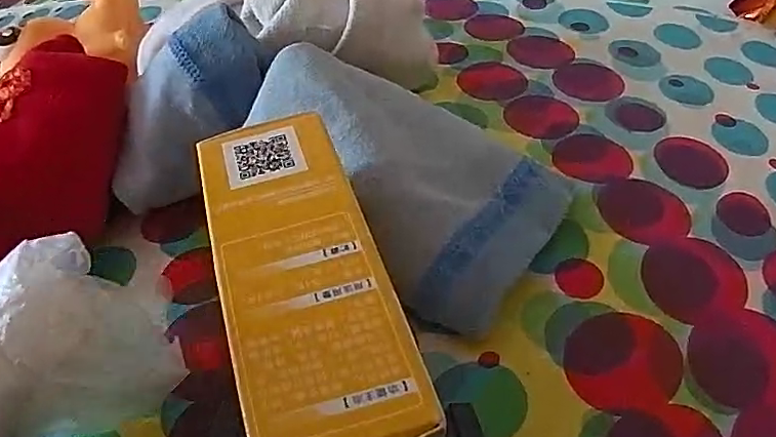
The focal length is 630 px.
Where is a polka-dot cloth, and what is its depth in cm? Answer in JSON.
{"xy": [750, 353], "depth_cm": 14.1}
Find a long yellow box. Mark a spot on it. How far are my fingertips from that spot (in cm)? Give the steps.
Where the fingertips would meet: pixel (351, 435), depth: about 12.9 cm
Long yellow box: pixel (340, 408), depth: about 9.2 cm
Forward = object depth - fingertip depth = 9.2 - 12.9 = -3.7 cm
Right of the fingertips: about -0.2 cm
Down from the fingertips: about -1.5 cm
Total distance = sqrt(forward^2 + right^2 + down^2) = sqrt((-3.7)^2 + (-0.2)^2 + (-1.5)^2) = 4.0 cm
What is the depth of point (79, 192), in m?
0.177
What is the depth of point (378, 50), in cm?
21.0
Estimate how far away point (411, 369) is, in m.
0.096
